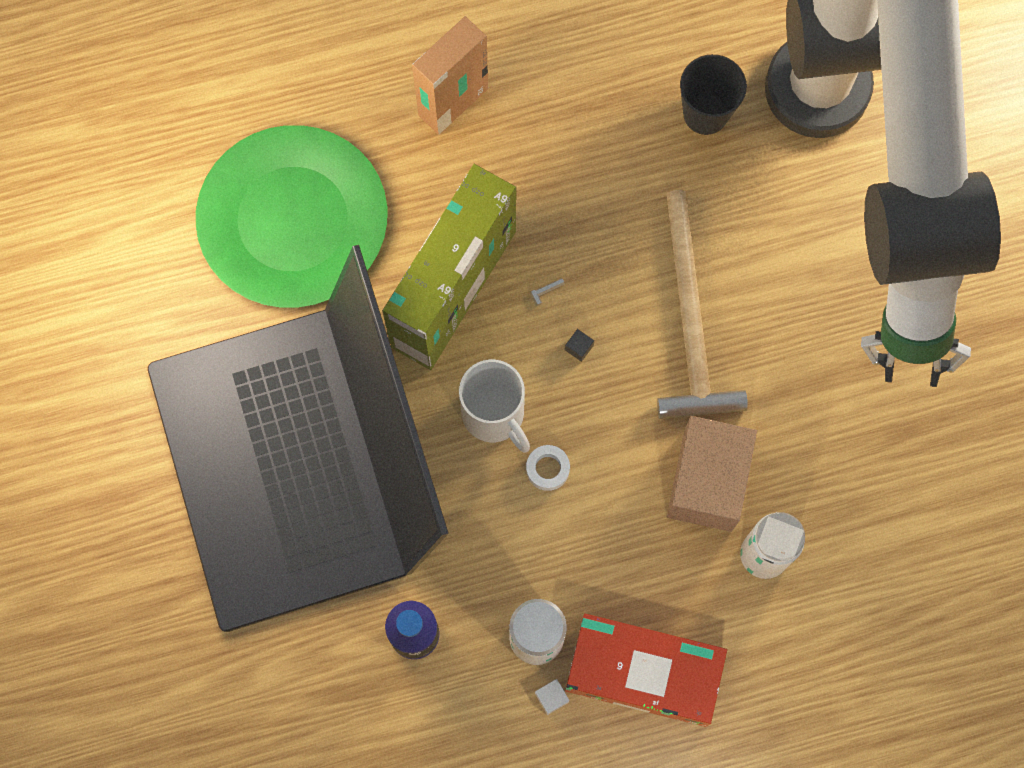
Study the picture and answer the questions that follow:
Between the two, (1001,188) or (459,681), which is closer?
(459,681)

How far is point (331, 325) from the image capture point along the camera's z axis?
2.357m

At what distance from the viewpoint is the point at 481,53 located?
2.328 meters

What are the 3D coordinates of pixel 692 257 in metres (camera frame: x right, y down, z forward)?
(0.229, -0.161, 2.380)

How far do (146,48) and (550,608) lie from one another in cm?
92.7

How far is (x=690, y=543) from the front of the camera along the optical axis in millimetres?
2314

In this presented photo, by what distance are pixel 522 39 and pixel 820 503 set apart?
2.369 ft

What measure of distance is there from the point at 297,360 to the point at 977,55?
0.977 metres

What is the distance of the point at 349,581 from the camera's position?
2.290m

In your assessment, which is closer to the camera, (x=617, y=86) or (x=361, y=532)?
(x=361, y=532)

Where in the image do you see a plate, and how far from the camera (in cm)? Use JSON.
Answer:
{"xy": [289, 214], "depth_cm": 241.1}

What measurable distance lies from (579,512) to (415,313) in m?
0.335

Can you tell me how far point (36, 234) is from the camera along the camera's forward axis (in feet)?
7.901

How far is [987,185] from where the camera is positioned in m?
1.893

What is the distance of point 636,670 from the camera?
221.5cm

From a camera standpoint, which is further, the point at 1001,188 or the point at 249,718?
the point at 1001,188

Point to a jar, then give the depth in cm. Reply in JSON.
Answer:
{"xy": [772, 545], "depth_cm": 216.7}

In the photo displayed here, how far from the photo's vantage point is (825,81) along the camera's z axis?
233.1cm

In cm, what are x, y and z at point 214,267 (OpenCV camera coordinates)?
(-37.8, -14.8, 238.0)
